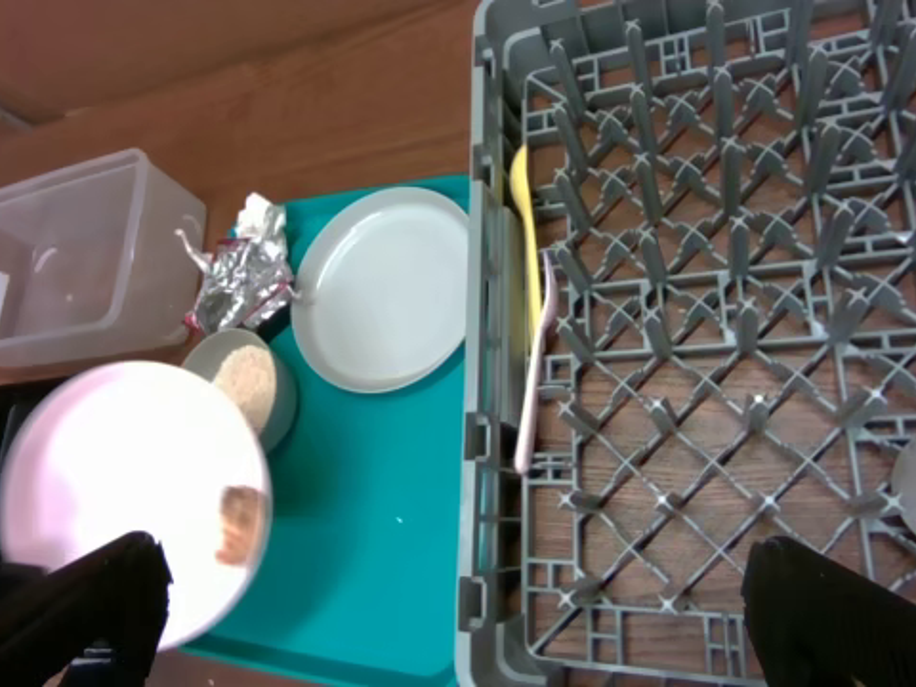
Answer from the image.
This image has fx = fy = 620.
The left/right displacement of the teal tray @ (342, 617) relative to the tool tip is 89 mm left.
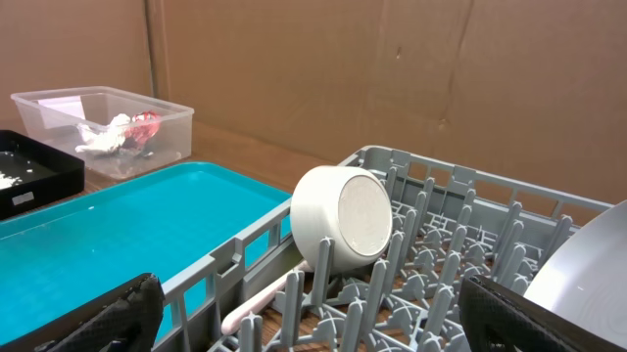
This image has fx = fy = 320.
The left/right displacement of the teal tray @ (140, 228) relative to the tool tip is 229 mm left.
